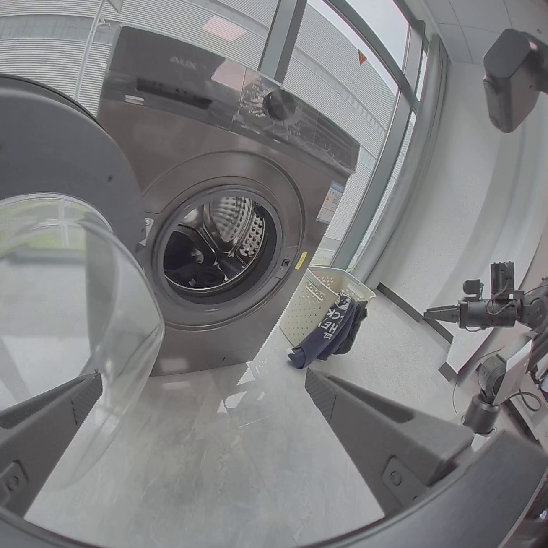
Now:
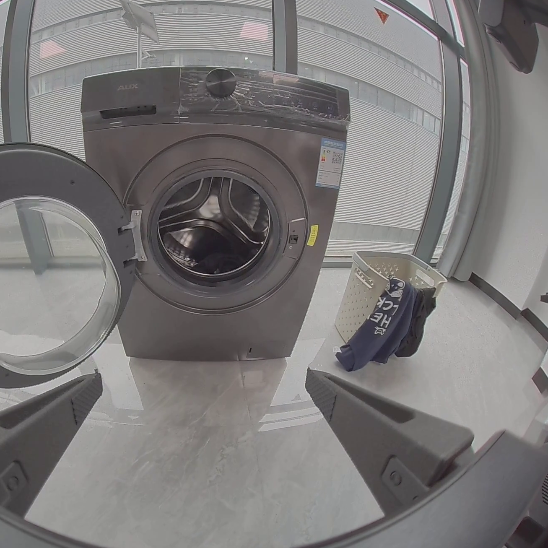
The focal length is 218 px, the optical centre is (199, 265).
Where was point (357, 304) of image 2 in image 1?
[305, 312]
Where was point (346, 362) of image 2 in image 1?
[298, 361]
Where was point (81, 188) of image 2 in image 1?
[116, 188]
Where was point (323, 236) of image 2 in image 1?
[306, 262]
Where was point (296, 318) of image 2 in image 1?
[267, 328]
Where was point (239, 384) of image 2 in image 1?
[214, 392]
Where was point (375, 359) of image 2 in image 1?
[318, 358]
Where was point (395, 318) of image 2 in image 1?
[340, 325]
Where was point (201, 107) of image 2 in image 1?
[256, 122]
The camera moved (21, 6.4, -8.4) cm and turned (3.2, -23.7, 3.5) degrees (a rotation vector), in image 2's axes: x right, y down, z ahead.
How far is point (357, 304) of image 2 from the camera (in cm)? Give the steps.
Same point in image 1: (305, 312)
Lens distortion: too large to triangulate
Depth by eye: about 70.7 cm
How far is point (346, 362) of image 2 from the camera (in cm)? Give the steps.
Same point in image 1: (298, 361)
Lens distortion: too large to triangulate
Depth by eye: about 65.2 cm
